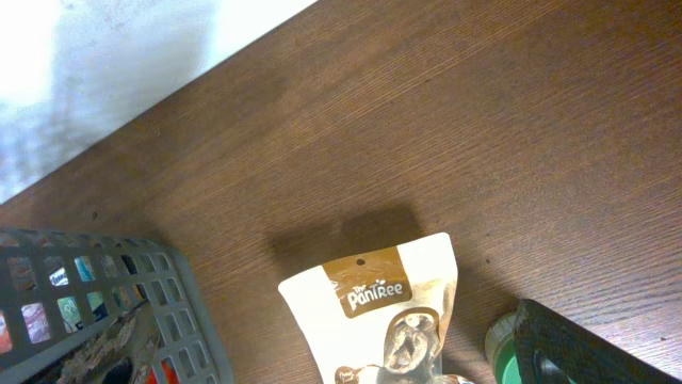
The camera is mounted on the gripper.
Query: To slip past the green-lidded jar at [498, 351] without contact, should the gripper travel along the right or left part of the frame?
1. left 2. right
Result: 1.
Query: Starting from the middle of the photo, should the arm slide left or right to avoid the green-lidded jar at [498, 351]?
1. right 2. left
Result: 2.
